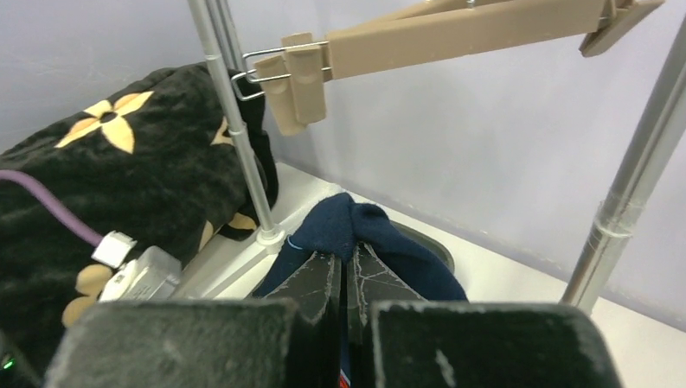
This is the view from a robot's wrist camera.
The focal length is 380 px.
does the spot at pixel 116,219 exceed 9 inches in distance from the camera yes
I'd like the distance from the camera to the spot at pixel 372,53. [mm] Somewhere near 231 millimetres.
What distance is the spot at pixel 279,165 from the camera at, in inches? The spot at pixel 279,165 sits about 36.4 inches away.
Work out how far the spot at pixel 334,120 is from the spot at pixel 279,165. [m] Looks like 0.236 metres.
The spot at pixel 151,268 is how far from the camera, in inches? 9.2 inches or so.
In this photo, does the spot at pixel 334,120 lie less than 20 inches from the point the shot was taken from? no
